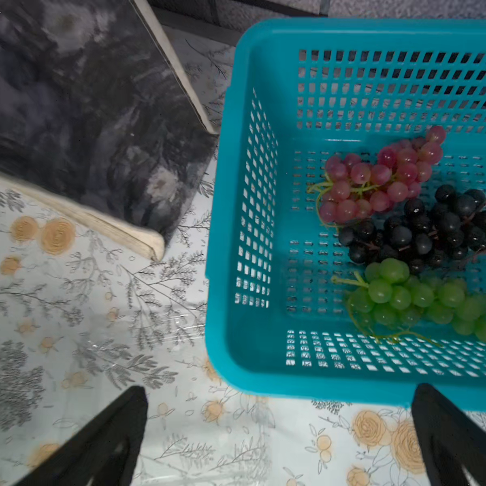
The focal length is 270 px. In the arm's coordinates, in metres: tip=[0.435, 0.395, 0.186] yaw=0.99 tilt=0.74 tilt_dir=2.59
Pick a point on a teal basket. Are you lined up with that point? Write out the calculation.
Teal basket: pixel (304, 379)
Where the gripper would land if it went straight down: (280, 370)
Error right in the picture ≈ 0.014 m
Error up in the picture ≈ -0.005 m
Picture right, in the arm's axes = (cos(yaw), sin(yaw)) = (cos(0.99), sin(0.99)) = (0.549, 0.836)
Picture up, in the arm's axes = (-sin(yaw), cos(yaw)) = (-0.836, 0.549)
Move = error right · picture right + error up · picture up = 0.014 · (0.549, 0.836) + (-0.005) · (-0.836, 0.549) = (0.012, 0.009) m
New position = tip + move = (0.435, 0.395) + (0.012, 0.009) = (0.447, 0.404) m
Length of the move = √(0.012² + 0.009²) = 0.015 m
Lined up (within 0.02 m)? 0.015 < 0.02, so yes
